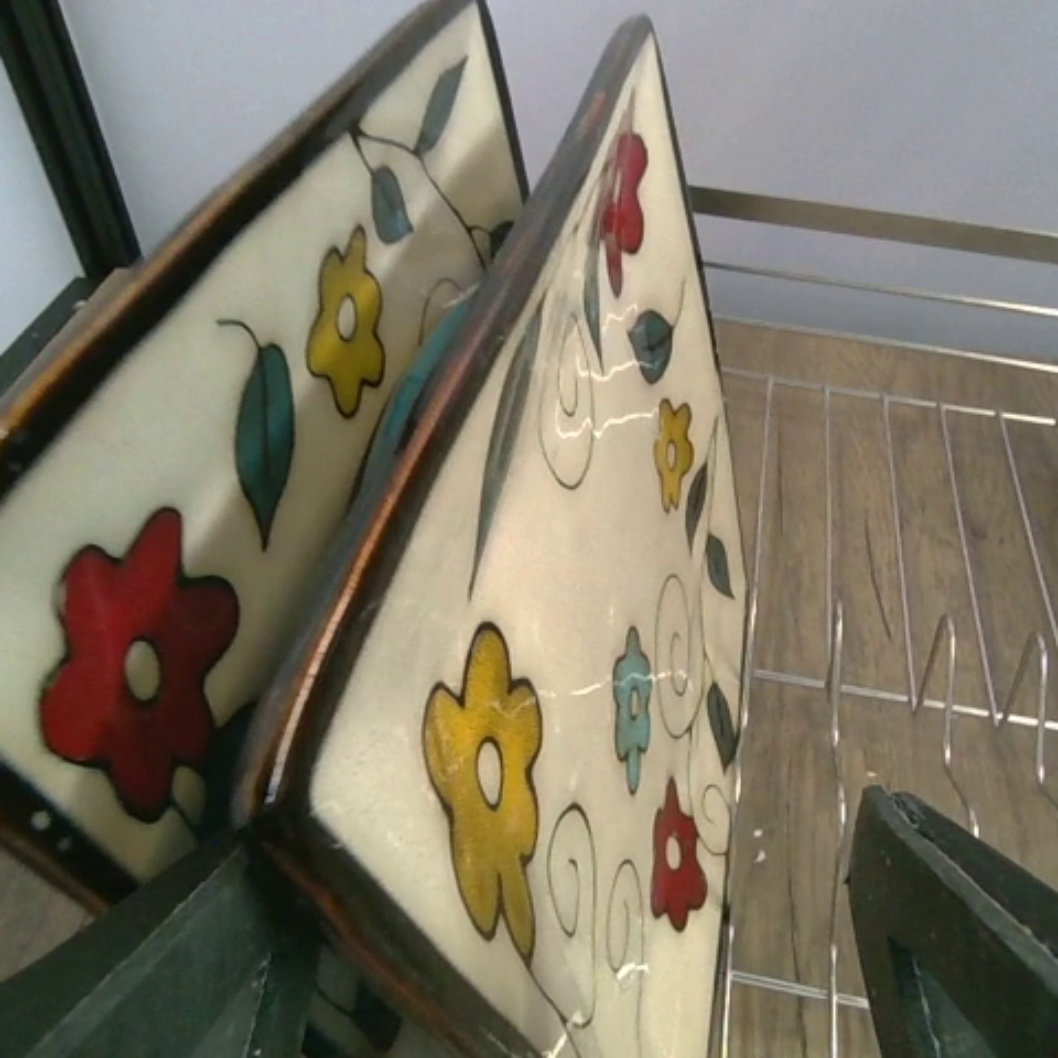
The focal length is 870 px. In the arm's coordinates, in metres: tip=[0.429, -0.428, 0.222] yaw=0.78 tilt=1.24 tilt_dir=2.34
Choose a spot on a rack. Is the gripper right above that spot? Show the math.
Rack: at (1037, 651)
Where the gripper would land: (576, 1018)
Offset right in the image: about 0.203 m
Offset up in the image: about 0.190 m
Image right, in the arm's axes = (cos(yaw), sin(yaw)) = (cos(0.78), sin(0.78)) = (0.711, 0.703)
Image up, in the arm's axes = (-sin(yaw), cos(yaw)) = (-0.703, 0.711)
Move = offset right * image right + offset up * image up = 0.203 * (0.711, 0.703) + 0.190 * (-0.703, 0.711) = (0.011, 0.278) m
Target = tip + move = (0.429, -0.428) + (0.011, 0.278) = (0.440, -0.150) m
Distance to move = sqrt(0.011^2 + 0.278^2) = 0.278 m
Lined up (within 0.02 m)? 0.278 >= 0.02, so no
